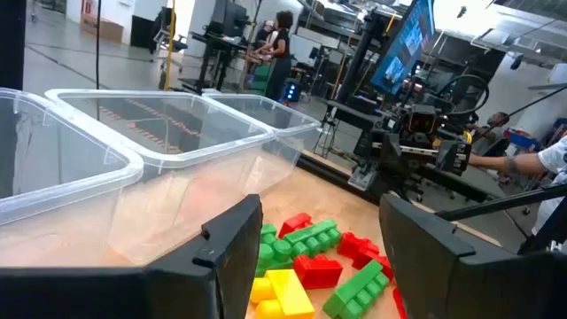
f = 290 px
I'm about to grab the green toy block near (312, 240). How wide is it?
42 mm
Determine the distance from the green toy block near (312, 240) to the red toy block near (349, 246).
91 mm
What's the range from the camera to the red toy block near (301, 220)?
483 mm
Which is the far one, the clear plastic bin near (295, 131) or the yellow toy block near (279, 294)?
the clear plastic bin
